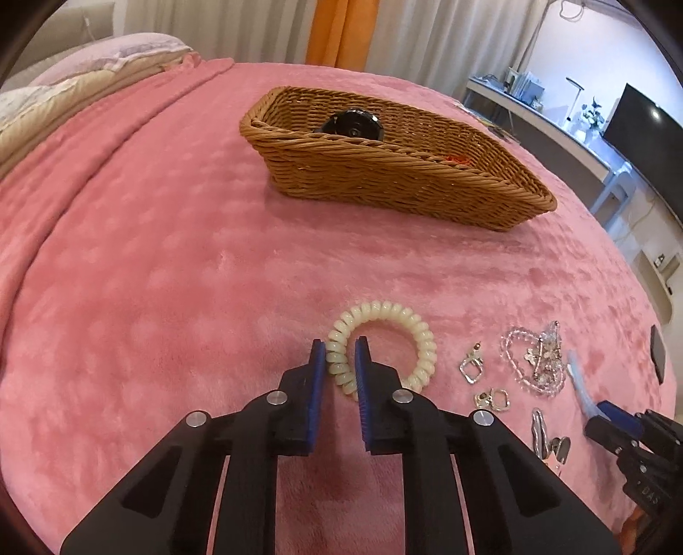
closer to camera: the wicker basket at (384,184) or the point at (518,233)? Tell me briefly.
Going with the wicker basket at (384,184).
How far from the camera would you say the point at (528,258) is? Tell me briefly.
Its depth is about 8in.
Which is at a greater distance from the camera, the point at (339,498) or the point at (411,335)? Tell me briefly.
The point at (411,335) lies farther out.
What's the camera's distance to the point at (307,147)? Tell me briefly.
5in or so.
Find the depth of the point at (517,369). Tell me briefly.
Around 5in.
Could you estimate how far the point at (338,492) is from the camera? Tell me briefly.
I'd estimate 3in.
